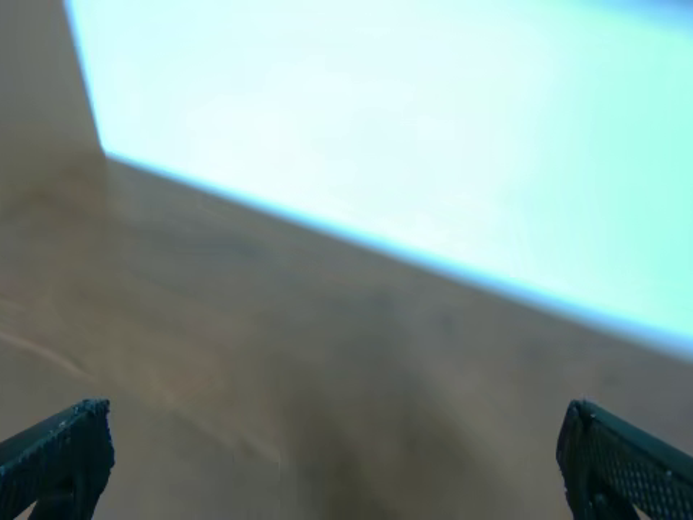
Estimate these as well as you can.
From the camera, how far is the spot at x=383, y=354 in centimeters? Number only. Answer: 55.7
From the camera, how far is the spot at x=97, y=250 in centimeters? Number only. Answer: 61.1
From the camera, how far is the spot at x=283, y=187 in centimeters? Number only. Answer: 68.7
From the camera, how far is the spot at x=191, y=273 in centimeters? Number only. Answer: 60.5
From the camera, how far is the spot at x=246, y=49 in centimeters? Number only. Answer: 57.7
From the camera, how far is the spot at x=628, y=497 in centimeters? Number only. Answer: 7.1
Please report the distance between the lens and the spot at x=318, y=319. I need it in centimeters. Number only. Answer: 57.9
